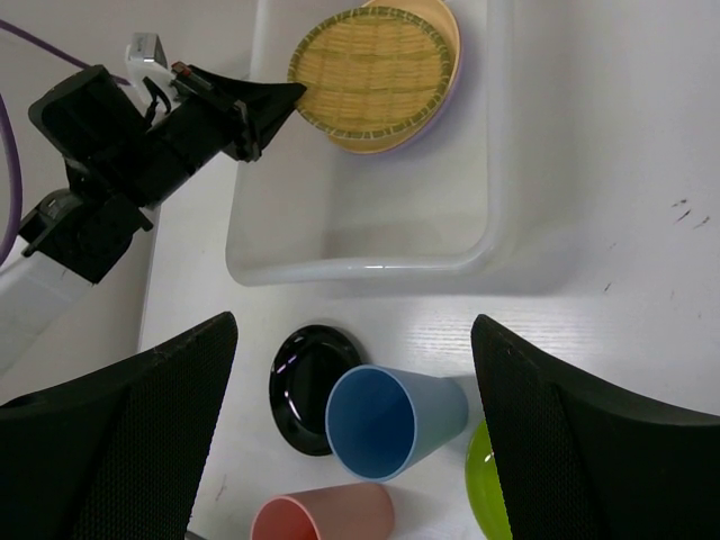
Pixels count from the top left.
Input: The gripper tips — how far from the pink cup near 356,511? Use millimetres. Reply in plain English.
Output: Straight-line range from the fingertips to the pink cup near 356,511: 327 millimetres.
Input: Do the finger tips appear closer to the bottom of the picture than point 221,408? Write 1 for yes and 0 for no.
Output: 0.
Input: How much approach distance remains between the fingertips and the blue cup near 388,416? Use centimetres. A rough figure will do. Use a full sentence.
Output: To be level with the blue cup near 388,416, the gripper must still advance 8 centimetres.
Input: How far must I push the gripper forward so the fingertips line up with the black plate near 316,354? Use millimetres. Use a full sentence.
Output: The fingertips would draw even with the black plate near 316,354 after a forward move of 180 millimetres.
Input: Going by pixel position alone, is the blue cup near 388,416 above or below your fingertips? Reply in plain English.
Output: In the 2D image, the blue cup near 388,416 is below the fingertips.
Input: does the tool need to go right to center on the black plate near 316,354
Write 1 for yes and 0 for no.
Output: 0
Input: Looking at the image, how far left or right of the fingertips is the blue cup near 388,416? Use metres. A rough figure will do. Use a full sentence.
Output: Lining my fingers up with the blue cup near 388,416 takes a sideways move of 0.02 metres to the right.
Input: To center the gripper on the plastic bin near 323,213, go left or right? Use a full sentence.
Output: To bring the tool in line with the plastic bin near 323,213, nudge it left.
